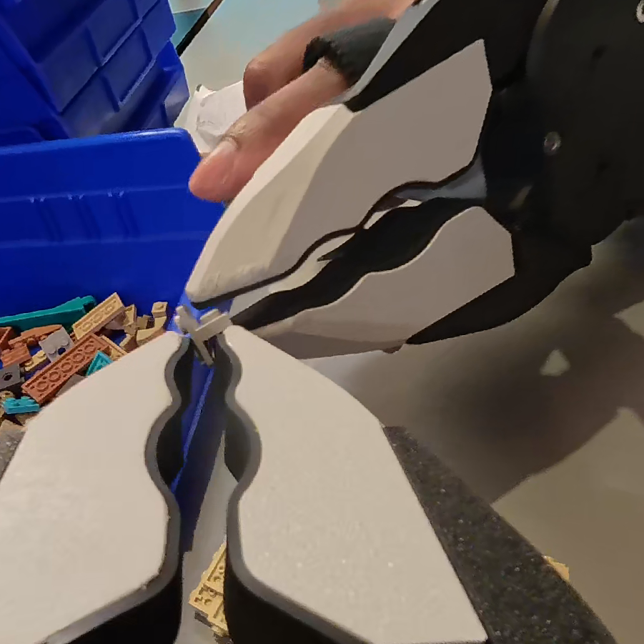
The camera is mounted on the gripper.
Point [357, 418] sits 0.100 m from the camera.
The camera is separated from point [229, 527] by 0.074 m.
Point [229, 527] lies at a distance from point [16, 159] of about 0.270 m.
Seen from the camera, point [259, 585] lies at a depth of 0.067 m.
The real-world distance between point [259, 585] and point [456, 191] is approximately 0.145 m.
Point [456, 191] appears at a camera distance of 0.187 m.
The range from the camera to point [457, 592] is 0.071 m.
